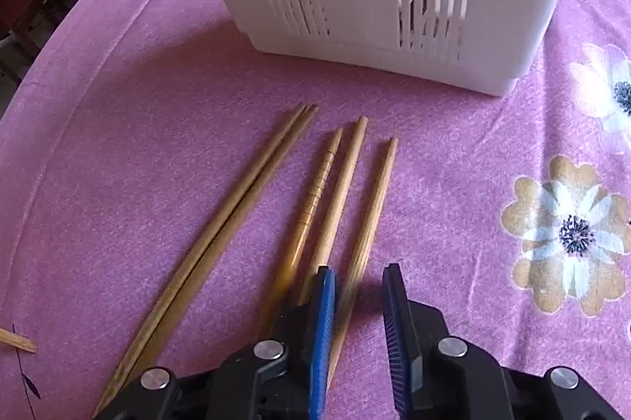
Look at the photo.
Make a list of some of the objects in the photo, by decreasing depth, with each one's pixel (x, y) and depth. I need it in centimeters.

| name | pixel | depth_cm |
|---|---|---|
| wooden chopstick | [325, 241] | 13.7 |
| wooden chopstick | [169, 307] | 13.5 |
| wooden chopstick | [278, 292] | 13.3 |

